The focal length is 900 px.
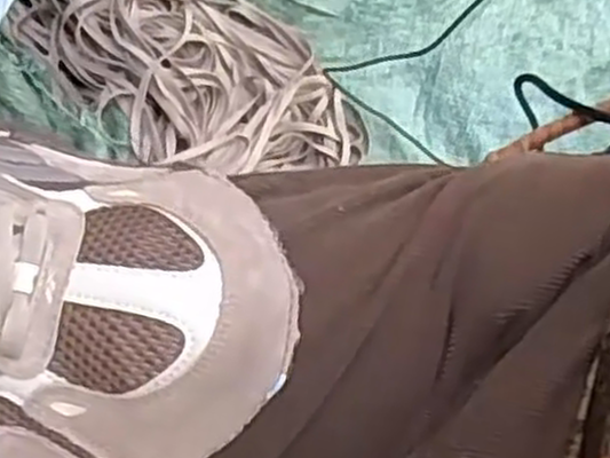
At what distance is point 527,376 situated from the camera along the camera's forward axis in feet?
1.104

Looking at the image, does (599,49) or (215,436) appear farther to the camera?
(599,49)

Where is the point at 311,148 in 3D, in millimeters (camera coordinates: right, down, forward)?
(5, -71, 786)

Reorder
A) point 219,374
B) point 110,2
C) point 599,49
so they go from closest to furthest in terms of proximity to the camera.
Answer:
point 219,374
point 110,2
point 599,49

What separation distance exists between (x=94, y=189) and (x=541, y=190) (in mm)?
184

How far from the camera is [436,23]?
852 millimetres

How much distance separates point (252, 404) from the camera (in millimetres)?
315

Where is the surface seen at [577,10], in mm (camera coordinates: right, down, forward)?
(256, -208, 863)

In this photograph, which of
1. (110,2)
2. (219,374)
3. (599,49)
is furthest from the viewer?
(599,49)

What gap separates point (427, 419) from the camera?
0.354m

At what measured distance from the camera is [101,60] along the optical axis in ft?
2.456

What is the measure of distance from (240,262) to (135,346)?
0.150 ft

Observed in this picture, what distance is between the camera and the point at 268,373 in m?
0.317

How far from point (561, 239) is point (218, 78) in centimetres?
46.0

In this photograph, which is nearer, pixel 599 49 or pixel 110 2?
pixel 110 2

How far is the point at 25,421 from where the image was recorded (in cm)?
31.4

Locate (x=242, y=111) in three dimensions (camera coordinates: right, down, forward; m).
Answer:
(-0.056, -0.103, 0.777)

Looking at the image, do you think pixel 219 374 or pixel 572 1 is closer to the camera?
pixel 219 374

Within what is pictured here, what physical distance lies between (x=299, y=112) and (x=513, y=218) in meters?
0.444

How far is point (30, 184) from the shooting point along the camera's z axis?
346 mm

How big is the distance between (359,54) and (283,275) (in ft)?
1.774

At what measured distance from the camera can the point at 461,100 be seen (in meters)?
0.826

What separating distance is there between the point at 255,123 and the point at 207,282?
0.467 m
